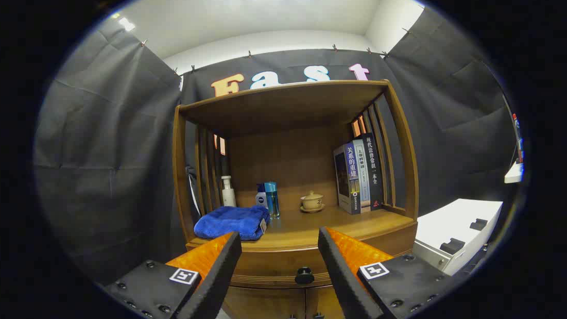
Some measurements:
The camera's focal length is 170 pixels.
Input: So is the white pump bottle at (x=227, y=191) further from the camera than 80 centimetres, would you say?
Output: no
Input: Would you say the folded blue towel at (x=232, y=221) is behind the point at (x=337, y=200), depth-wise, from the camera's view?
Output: no
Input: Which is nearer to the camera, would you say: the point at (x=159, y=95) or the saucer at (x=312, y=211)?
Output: the saucer at (x=312, y=211)
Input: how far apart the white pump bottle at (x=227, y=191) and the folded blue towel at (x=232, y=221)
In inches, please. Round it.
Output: ~9 inches
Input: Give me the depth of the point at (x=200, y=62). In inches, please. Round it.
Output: ~53 inches
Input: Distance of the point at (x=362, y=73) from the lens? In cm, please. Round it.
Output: ~113 centimetres
